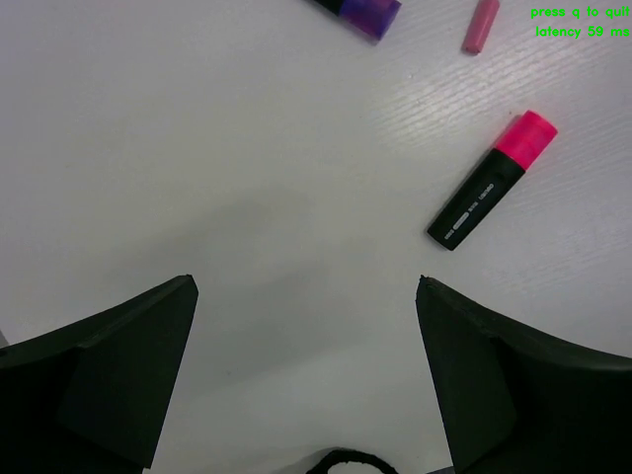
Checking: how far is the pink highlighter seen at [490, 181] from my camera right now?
10.2 inches.
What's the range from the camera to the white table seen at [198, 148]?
11.1 inches.
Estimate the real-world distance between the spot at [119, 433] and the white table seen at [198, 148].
8.8 inches.
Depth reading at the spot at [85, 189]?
11.6 inches.
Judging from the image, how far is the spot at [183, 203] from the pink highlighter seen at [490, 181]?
8.7 inches.
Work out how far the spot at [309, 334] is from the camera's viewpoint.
11.9 inches.
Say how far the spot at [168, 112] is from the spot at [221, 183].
2.5 inches.
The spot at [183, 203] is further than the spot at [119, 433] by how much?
7.7 inches.
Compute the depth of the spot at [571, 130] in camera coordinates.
10.3 inches.
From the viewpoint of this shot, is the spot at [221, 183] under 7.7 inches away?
No.
